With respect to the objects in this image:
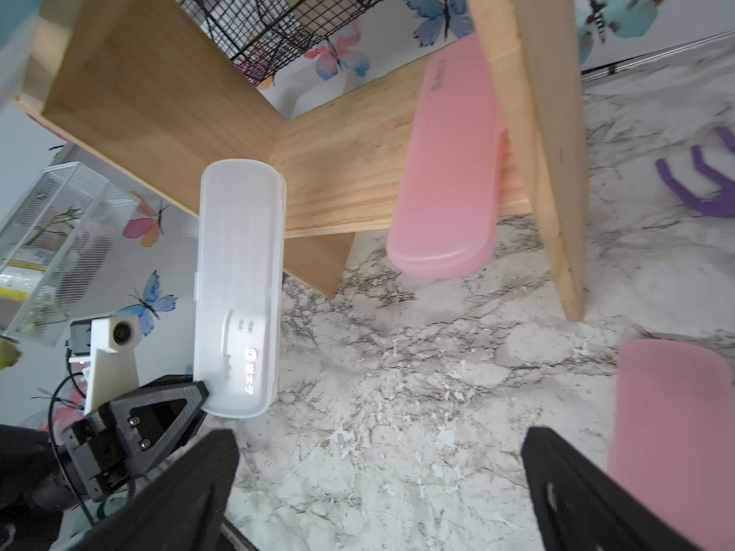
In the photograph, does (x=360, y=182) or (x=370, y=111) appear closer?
(x=360, y=182)

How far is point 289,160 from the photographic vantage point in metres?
0.427

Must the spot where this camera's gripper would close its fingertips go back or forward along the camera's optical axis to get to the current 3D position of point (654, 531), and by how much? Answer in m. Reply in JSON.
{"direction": "back", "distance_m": 0.035}

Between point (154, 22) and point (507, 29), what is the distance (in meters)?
0.422

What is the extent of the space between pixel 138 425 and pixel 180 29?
16.20 inches

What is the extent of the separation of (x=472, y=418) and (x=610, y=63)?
0.533 meters

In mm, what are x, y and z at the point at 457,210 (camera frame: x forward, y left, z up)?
(201, -59, 40)

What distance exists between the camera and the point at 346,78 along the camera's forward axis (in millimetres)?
558

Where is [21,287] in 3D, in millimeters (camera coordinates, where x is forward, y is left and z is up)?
(461, 512, -16)

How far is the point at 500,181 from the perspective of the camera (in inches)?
8.38

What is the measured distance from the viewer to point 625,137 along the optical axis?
1.284ft

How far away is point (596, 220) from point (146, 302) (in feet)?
2.886

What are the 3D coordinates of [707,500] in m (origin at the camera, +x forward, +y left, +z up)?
(0.236, -0.264, -0.163)

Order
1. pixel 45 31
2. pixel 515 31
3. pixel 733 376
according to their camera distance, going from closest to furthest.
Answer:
pixel 515 31 → pixel 45 31 → pixel 733 376

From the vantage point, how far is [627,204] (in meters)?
0.359

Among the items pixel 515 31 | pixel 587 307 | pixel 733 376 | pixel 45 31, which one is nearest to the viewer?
pixel 515 31

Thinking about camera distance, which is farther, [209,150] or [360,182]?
[209,150]

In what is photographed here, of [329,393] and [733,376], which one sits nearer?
[733,376]

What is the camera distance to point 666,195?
339mm

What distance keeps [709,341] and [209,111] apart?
591 mm

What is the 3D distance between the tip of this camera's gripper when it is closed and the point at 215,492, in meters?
0.048

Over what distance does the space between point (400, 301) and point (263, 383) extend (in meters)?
0.266

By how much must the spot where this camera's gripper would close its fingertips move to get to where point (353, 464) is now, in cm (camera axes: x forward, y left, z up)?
(32.6, 2.1, -19.1)

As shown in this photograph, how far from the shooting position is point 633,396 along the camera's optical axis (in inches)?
11.00

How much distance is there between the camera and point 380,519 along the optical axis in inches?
14.67

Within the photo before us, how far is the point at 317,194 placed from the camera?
350mm

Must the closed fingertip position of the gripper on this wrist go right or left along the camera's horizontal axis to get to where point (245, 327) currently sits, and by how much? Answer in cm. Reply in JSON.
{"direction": "left", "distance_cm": 11.0}
